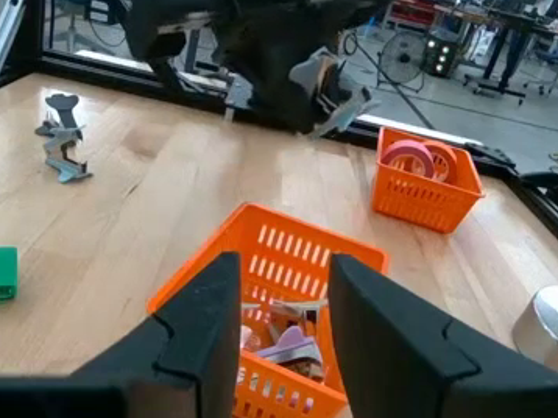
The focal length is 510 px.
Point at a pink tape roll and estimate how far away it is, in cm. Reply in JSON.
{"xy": [406, 155], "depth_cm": 58.5}
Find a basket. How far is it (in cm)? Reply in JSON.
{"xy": [416, 198], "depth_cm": 52.6}
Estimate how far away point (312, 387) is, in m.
0.235
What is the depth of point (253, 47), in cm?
30.1
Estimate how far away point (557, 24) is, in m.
3.747
